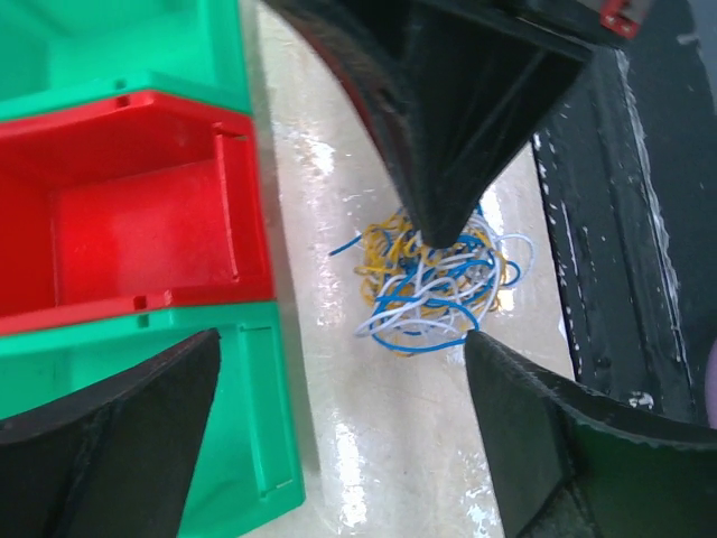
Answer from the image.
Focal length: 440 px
Query: Quick one: left or right to back the gripper off from the green bin near (238, 503)?
Result: right
Query: Is it true that advancing the gripper 30 centimetres would make its fingertips undershoot the red bin near (130, 204)?
Result: no
Query: Which side of the green bin near (238, 503) is the red bin near (130, 204) on in the image, left or right?
Result: left
Query: Does the green bin near (238, 503) need to move down or up in the image so that it reaches the red bin near (130, 204)?
Result: up
